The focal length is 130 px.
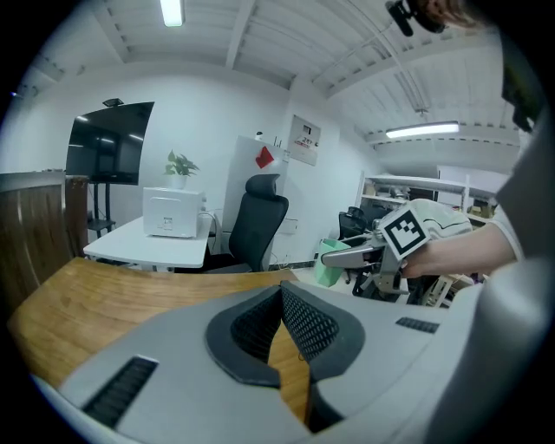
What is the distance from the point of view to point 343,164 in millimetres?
2234

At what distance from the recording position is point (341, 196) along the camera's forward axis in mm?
2325

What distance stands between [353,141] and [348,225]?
1831 mm

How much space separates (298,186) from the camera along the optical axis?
1758 mm

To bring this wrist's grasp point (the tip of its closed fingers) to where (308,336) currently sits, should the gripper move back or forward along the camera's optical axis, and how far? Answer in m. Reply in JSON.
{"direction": "back", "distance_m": 0.045}

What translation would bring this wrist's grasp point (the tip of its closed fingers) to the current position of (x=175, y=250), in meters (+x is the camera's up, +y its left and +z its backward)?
(-0.083, 0.494, -0.391)

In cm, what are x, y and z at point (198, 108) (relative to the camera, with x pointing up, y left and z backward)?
(141.6, 105.0, -118.9)

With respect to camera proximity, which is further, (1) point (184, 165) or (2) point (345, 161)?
(2) point (345, 161)

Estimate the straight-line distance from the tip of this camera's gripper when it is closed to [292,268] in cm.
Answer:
202.7

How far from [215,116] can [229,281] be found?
6.227 feet

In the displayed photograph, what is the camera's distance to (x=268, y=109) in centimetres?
155.7

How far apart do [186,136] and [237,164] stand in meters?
1.001

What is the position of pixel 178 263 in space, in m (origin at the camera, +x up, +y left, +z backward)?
(-0.167, 0.404, -0.424)

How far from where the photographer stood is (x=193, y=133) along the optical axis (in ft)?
4.144

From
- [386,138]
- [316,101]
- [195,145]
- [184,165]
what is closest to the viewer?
[184,165]

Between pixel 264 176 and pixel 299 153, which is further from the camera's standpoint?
pixel 299 153

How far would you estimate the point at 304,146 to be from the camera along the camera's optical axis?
5.416ft

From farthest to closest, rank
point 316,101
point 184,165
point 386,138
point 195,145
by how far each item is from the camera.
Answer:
point 386,138 → point 316,101 → point 195,145 → point 184,165

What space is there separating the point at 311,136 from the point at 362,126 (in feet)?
5.767

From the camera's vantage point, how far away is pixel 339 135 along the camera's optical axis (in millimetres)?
2074

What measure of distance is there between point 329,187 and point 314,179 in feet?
1.299

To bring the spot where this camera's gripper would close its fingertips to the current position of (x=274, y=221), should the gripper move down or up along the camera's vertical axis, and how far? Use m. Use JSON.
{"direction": "up", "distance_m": 0.048}

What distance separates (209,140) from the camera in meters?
1.368

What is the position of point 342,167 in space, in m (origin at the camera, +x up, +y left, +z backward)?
(0.996, -1.156, -2.240)

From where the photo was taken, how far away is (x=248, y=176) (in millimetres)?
1078

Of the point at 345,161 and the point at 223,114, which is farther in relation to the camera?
the point at 345,161

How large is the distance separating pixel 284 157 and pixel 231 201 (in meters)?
0.650
